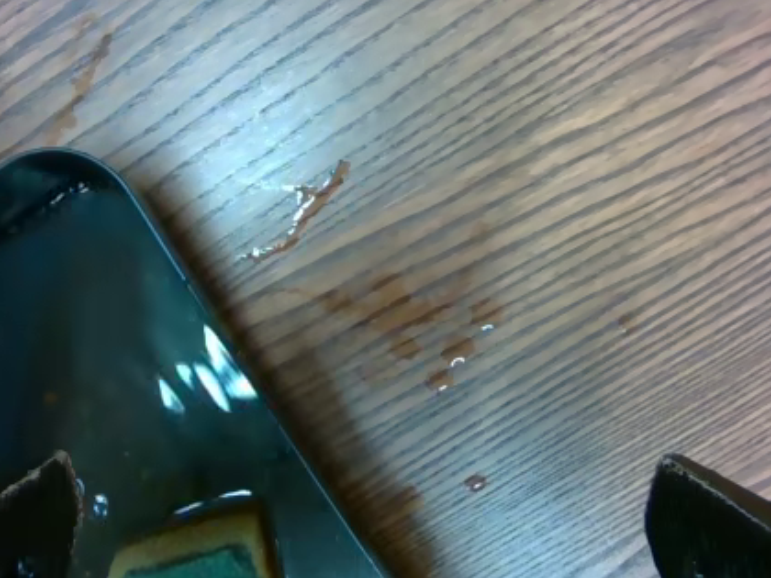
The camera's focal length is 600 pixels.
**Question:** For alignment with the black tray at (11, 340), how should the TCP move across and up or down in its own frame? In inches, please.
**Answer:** 4.9 in to the left, 1.6 in down.

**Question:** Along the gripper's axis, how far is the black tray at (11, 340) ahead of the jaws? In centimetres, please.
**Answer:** 10.9 cm.

